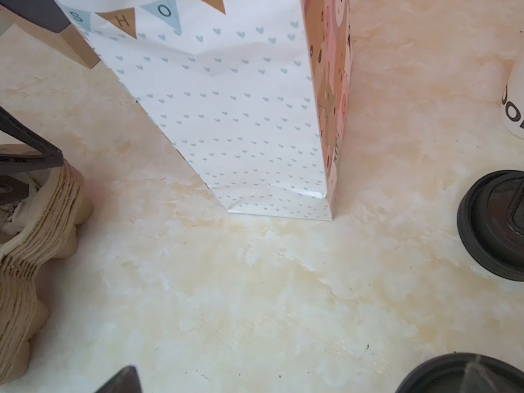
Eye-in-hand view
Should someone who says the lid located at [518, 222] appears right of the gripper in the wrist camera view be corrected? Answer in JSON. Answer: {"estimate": "no"}
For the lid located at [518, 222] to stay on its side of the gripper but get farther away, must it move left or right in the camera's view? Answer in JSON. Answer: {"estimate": "right"}
